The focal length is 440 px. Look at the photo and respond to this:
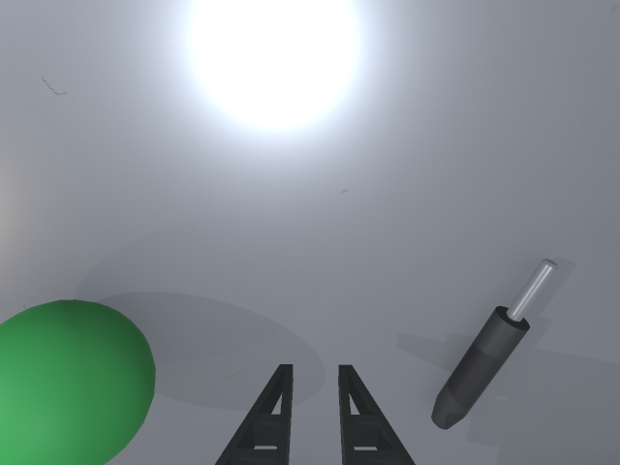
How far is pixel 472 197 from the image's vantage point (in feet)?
0.339

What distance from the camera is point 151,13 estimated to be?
0.084 m

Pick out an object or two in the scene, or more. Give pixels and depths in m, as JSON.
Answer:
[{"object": "plug", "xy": [489, 351], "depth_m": 0.115}, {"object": "ball", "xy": [72, 384], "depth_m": 0.086}]

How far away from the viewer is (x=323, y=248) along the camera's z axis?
4.30 inches

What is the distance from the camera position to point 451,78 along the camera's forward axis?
91mm

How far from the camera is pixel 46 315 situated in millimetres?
94

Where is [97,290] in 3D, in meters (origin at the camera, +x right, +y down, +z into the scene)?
(-0.055, 0.015, 0.114)

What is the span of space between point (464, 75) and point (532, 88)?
0.015 meters

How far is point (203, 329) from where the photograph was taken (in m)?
0.121

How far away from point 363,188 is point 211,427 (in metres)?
0.092

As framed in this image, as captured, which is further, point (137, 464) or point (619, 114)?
point (137, 464)

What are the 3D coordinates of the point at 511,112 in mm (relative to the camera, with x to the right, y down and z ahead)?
(43, -26, 94)

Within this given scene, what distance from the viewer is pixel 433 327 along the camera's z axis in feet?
0.399

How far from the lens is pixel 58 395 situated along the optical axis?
85 millimetres

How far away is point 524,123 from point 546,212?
0.024 m

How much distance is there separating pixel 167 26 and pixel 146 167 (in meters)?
0.030

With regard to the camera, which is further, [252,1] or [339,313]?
[339,313]

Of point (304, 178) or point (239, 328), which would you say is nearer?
point (304, 178)
